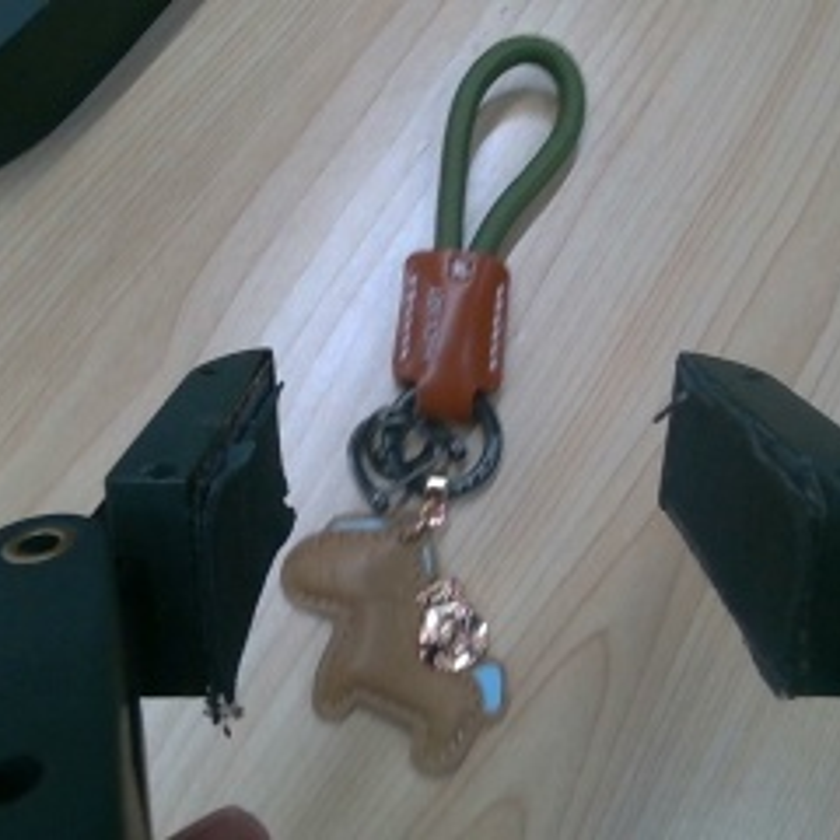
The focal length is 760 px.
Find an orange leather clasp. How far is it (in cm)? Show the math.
Location: (456, 285)
Opposite edges: (442, 421), (459, 254)
Size in pixels = √((459 - 442)² + (421 - 254)²) = 168 px
True size ≈ 4.0 cm
Distance from the camera = focal length × true size / size in pixels = 760 × 4.0 / 168 = 18.1 cm
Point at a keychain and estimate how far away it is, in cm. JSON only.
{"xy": [407, 666], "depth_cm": 16.3}
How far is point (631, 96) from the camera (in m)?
0.203
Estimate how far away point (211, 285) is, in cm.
19.0
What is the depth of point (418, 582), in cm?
16.8
